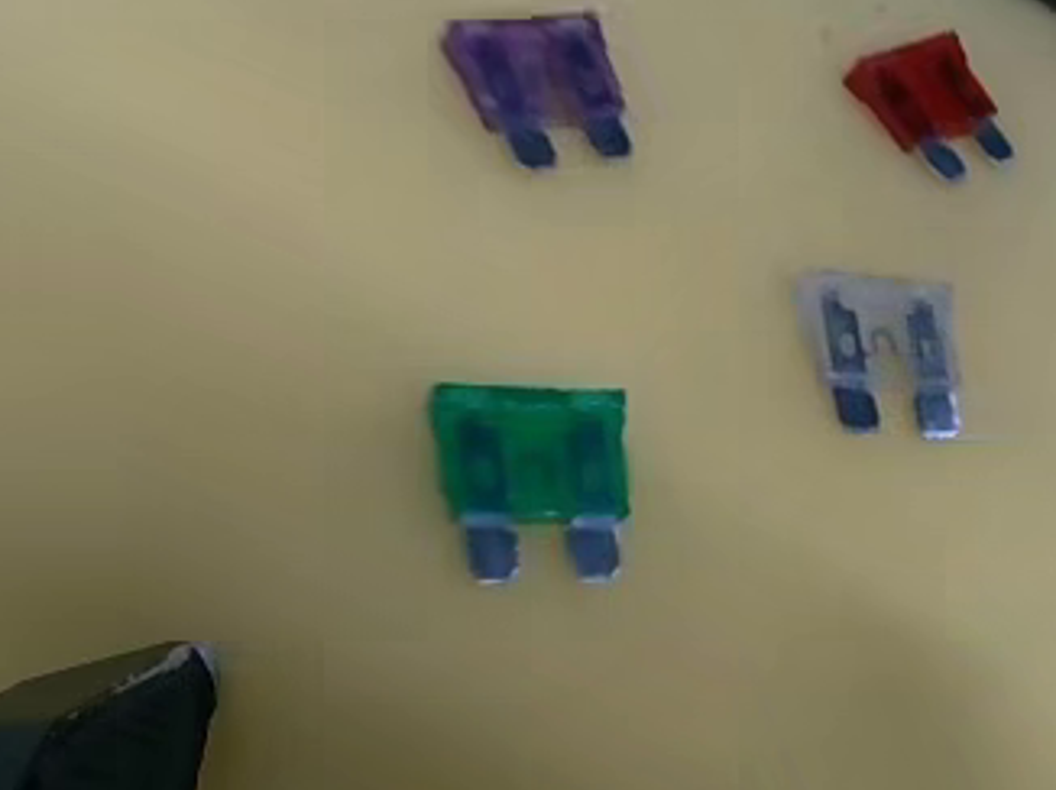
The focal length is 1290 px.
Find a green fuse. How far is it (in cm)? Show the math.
Location: (532, 461)
Edges: (438, 482), (630, 482)
Apparent size = 630 - 438 = 192 px
Actual size ~ 1.8 cm
Distance = focal length * actual size / apparent size = 1290 * 1.8 / 192 = 12.1 cm
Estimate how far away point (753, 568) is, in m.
0.125
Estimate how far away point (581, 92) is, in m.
0.149
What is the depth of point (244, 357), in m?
0.121
